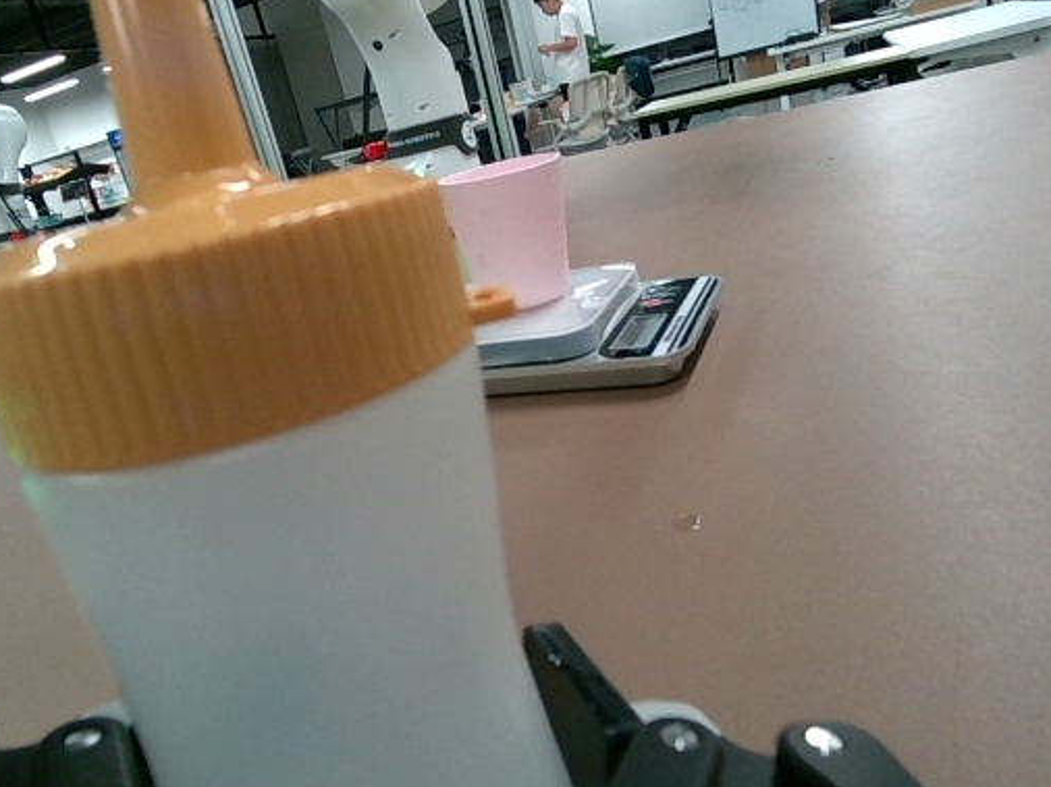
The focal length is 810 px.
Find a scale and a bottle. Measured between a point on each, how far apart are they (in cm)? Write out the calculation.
Scale: at (622, 331), depth ≈ 46.3 cm
Bottle: at (260, 497), depth ≈ 8.4 cm
Difference in the image plane ≈ 11.0 cm
Depth difference = 46.3 − 8.4 = 37.9 cm
Distance = √(difference in the image plane² + depth difference²) = √(11.0² + 37.9²) = 39.5 cm
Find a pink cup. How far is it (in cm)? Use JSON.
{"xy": [501, 206], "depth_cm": 45.7}
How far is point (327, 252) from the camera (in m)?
0.083
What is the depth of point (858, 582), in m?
0.245
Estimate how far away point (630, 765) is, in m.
0.102
